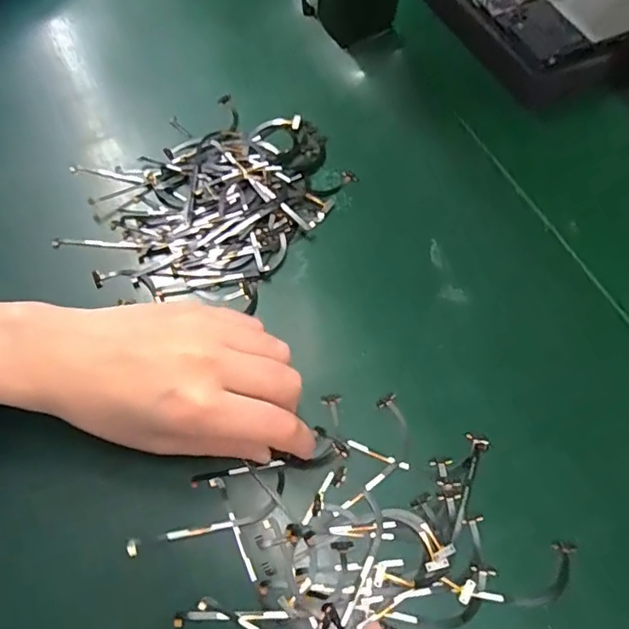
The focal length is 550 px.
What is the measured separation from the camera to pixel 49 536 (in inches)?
9.92

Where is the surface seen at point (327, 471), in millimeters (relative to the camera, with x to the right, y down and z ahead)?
(6, 79, 277)

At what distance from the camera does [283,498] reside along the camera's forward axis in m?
0.269

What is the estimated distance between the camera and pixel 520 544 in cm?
26.9

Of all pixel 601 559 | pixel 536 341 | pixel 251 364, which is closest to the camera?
pixel 251 364

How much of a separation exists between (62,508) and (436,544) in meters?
0.182

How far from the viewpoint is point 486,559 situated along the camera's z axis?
26.2 centimetres

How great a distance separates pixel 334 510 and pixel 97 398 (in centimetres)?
12.6

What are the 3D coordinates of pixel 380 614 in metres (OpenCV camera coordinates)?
(0.029, 0.136, 0.248)

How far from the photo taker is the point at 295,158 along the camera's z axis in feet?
1.188

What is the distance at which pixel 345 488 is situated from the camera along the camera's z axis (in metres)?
0.274

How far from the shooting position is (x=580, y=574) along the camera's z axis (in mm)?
265

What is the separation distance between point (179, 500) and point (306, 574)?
71 millimetres

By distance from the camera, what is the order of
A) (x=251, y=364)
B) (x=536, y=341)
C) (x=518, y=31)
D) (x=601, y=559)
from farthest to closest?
(x=518, y=31) → (x=536, y=341) → (x=601, y=559) → (x=251, y=364)

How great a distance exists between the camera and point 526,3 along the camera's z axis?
1.342 feet

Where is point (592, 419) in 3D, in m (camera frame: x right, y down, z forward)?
(0.147, 0.057, 0.310)

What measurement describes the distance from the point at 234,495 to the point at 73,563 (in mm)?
83

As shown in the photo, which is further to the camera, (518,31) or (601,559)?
(518,31)

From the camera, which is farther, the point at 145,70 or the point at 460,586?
the point at 145,70

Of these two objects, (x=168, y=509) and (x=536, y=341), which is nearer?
(x=168, y=509)

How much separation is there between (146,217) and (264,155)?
86 mm

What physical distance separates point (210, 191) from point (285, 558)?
21.8 centimetres

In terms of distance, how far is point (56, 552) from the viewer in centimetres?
24.9
